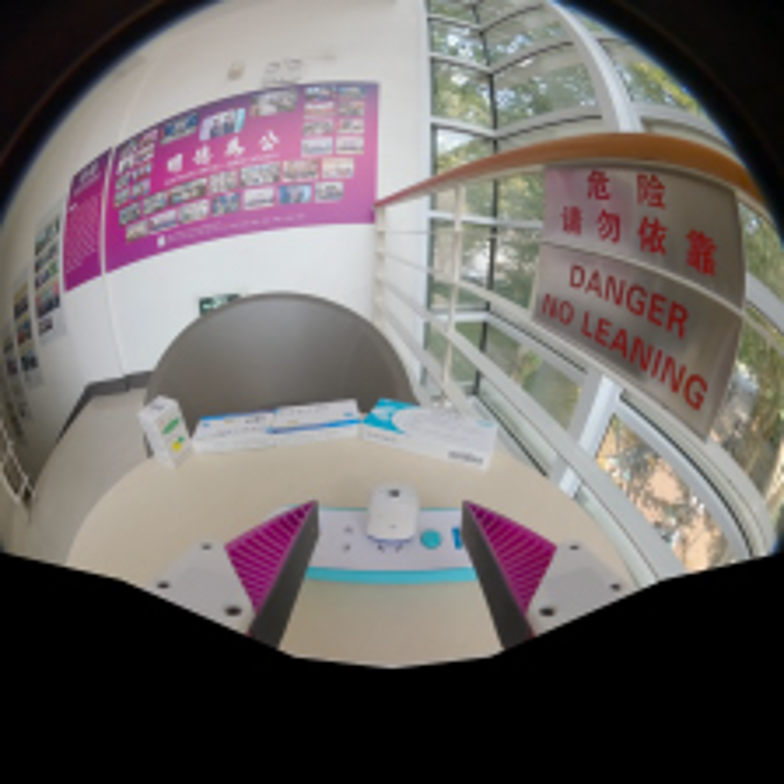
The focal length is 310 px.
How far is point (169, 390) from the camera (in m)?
0.727
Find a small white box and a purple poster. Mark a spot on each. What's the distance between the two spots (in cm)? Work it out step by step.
Small white box: at (449, 435), depth ≈ 34.3 cm
Purple poster: at (299, 155), depth ≈ 148.0 cm
Offset in the image plane ≈ 172.5 cm
Depth offset = 148.0 - 34.3 = 113.7 cm
Distance = √(offset in the image plane² + depth offset²) = √(172.5² + 113.7²) = 206.6 cm
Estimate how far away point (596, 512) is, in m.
1.539
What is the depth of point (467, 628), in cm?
17.0
